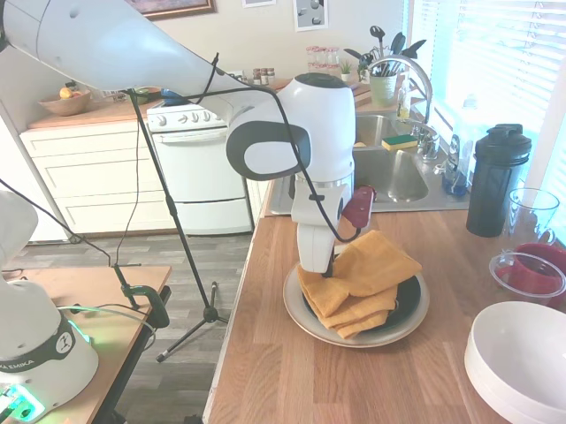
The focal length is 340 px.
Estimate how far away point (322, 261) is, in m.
0.482
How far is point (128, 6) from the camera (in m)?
0.376
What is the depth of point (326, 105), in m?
0.416
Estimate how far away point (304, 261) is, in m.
0.491
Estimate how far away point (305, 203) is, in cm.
47.0
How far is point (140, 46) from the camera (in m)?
0.385
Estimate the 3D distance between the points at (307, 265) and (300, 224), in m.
0.063
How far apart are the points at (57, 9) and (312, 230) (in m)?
0.368
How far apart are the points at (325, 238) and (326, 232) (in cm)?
0.8
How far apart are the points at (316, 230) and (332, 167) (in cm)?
8.8
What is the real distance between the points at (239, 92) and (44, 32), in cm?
24.4
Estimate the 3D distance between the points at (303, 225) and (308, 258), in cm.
4.9
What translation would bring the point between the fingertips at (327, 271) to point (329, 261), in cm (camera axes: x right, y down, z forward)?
-0.2, -2.5, -3.5
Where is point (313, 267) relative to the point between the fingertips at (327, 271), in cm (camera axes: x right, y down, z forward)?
-3.8, -3.0, -13.7
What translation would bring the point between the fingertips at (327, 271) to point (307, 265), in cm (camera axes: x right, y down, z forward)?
-4.7, -3.3, -13.5
